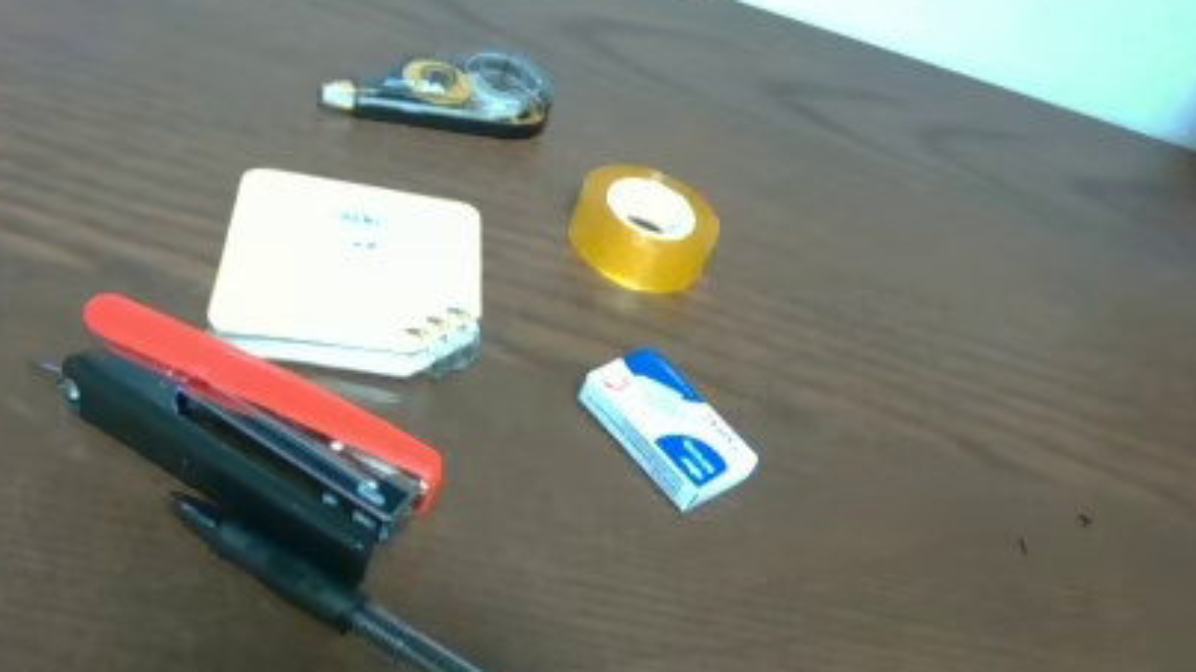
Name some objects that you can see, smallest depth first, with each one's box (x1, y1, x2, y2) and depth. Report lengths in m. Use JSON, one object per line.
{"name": "red and black stapler", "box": [47, 293, 444, 583], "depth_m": 0.242}
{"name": "white square notepad", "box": [207, 169, 483, 376], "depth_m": 0.297}
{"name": "white eraser", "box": [580, 349, 758, 512], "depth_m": 0.302}
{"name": "yellow tape roll", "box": [568, 163, 719, 293], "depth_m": 0.354}

